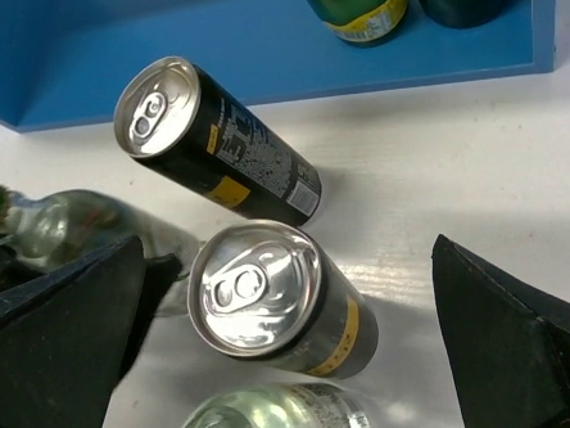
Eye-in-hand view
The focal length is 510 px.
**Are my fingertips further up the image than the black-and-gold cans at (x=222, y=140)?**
No.

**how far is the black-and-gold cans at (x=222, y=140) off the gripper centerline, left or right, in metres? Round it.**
0.04 metres left.

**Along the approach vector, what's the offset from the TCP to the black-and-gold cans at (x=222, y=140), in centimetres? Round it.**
10 centimetres.

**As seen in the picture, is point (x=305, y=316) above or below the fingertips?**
Below.

